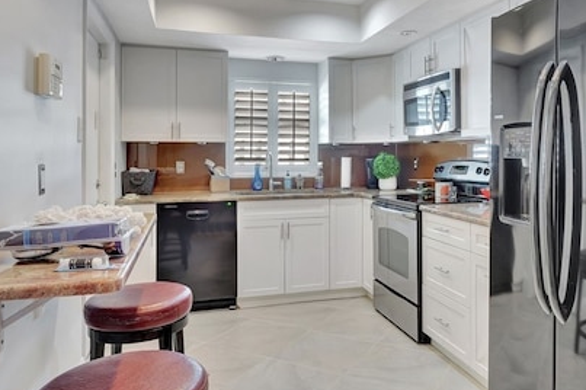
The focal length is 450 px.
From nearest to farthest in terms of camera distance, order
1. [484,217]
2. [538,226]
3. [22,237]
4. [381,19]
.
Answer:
[22,237]
[538,226]
[484,217]
[381,19]

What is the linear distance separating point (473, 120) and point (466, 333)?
4.39ft

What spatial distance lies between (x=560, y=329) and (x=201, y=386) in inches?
45.5

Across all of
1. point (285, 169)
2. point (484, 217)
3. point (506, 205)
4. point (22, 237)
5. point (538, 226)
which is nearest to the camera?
point (22, 237)

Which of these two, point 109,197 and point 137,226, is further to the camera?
point 109,197

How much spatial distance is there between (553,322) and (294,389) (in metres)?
1.51

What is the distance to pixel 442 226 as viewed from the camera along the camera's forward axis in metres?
2.73

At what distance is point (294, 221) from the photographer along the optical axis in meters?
3.93

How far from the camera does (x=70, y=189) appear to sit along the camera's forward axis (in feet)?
7.86

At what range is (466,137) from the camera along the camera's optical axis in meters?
3.12

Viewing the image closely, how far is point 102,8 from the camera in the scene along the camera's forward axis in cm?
296

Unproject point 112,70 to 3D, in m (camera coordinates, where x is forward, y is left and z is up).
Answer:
(3.50, 1.35, 0.95)

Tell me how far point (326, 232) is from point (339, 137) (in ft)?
3.10

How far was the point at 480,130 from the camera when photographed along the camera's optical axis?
2.81m

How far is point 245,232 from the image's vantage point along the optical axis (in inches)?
152

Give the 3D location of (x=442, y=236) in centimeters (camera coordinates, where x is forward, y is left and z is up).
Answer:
(274, -93, -25)

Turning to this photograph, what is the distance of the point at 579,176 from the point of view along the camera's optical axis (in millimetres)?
1315

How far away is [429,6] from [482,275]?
166 cm

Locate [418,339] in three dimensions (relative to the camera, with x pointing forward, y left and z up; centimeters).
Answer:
(305, -85, -97)

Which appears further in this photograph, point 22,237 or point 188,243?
point 188,243

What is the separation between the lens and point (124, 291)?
1.89m

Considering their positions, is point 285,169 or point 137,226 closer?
point 137,226

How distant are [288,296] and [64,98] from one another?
245 cm
